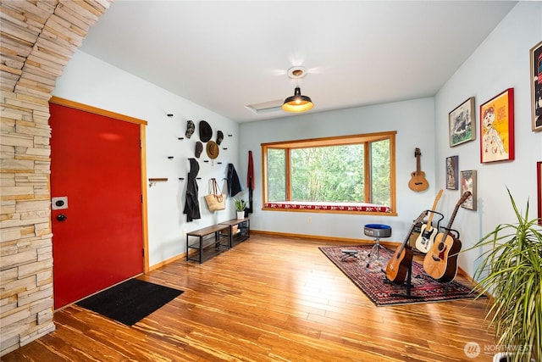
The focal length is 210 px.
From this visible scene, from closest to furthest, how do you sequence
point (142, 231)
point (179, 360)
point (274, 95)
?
point (179, 360)
point (142, 231)
point (274, 95)

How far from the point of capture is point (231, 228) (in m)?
4.05

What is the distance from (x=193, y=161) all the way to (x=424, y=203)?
4229 millimetres

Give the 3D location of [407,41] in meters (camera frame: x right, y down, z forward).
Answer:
(1.41, -1.43, 2.16)

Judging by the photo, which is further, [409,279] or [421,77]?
[421,77]

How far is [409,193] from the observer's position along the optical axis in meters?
3.92

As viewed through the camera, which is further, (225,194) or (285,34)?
(225,194)

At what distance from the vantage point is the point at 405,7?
1710 mm

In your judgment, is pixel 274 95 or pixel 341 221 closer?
pixel 274 95

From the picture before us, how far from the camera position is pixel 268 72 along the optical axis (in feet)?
8.95

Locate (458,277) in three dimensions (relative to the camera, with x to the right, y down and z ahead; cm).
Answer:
(239, 123, 267)

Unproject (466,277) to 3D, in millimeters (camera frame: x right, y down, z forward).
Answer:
(2439, 1206, 2619)

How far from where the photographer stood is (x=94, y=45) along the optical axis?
2.16 m

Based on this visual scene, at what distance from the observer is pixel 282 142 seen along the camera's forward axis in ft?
15.8

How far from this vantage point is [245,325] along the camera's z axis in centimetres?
184

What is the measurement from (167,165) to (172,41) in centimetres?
176

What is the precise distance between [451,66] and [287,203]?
11.8 ft

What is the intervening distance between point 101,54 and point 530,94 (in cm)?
402

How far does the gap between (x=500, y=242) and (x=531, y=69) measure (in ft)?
4.82

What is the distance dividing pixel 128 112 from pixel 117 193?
107 cm

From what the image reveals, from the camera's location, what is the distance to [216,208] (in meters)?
4.09

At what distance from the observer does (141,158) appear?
2906mm

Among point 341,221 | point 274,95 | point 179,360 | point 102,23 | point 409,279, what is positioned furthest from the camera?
point 341,221
